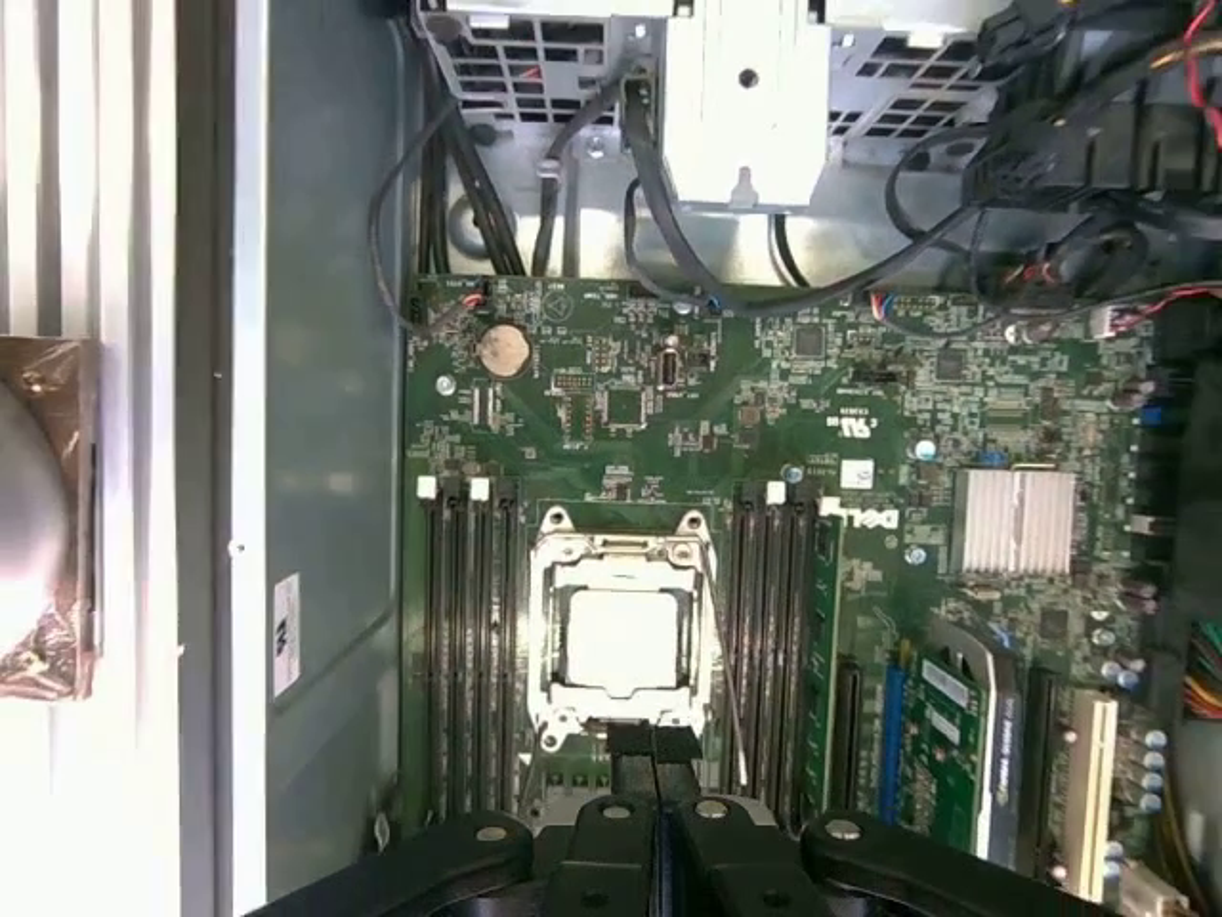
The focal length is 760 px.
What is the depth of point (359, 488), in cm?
26.2
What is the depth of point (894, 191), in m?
0.294
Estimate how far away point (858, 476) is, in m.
0.313
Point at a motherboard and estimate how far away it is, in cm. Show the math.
Location: (825, 539)
Opposite edges: (406, 558), (1149, 611)
Apparent size = √((1149 − 406)² + (611 − 558)²) = 745 px
Actual size ≈ 31.3 cm
Distance = focal length × actual size ÷ apparent size = 760 × 31.3 ÷ 745 = 31.9 cm
